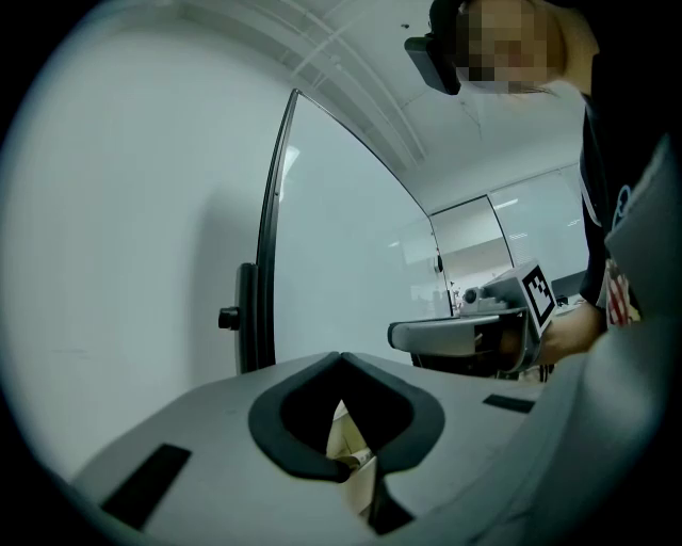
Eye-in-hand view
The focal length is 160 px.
In the real scene, pixel (x=371, y=215) and pixel (x=213, y=208) are separated by 45.7 centimetres, point to point.
Seen from the camera, pixel (x=241, y=274) lies at a depth of 13.9 centimetres.
Pixel (x=384, y=129) lies at roughly 174.7 centimetres from the camera.
The segment joining pixel (x=241, y=274) and pixel (x=437, y=167) has a length of 290.2 centimetres.
